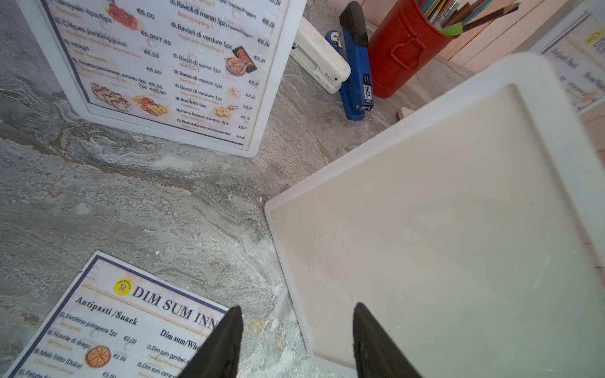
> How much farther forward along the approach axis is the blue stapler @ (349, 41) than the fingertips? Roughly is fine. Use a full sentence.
Counting only the direction the gripper points, the blue stapler @ (349, 41) is ahead of the jaw tips by 12 inches.
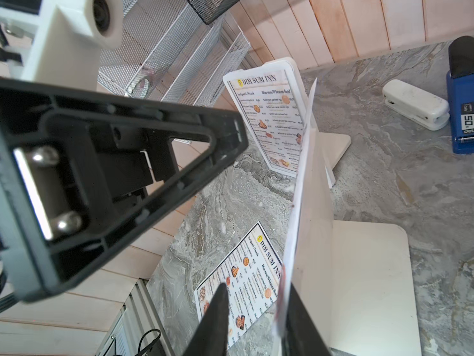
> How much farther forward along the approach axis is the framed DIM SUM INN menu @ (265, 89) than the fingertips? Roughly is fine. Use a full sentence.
Counting only the direction the gripper points, the framed DIM SUM INN menu @ (265, 89) is ahead of the jaw tips by 11 inches.
